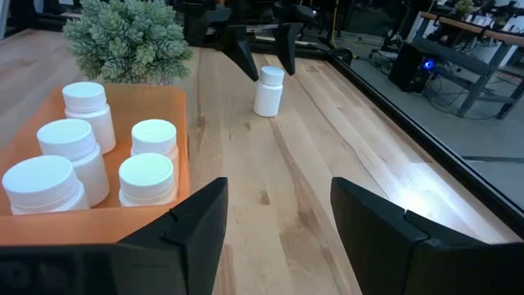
Prompt: For alignment with the plant at (128, 45), what lateral step should the arm take? Answer in millimetres.
Response: left by 167

Prompt: Should the end effector go left or right so it's aligned with the bottle at (66, 136)?
Response: left

Prompt: Looking at the wrist camera feed, what's the up/down separation between the plant at (128, 45) and the gripper's pointing line? Answer in millimetres.
Response: up by 58

Prompt: Along the approach axis only, how far from the fingertips to the plant at (128, 45)? Answer in millimetres.
Response: 239

Prompt: Find the depth of the bottle at (66, 136). Answer in millimetres.
Response: 201

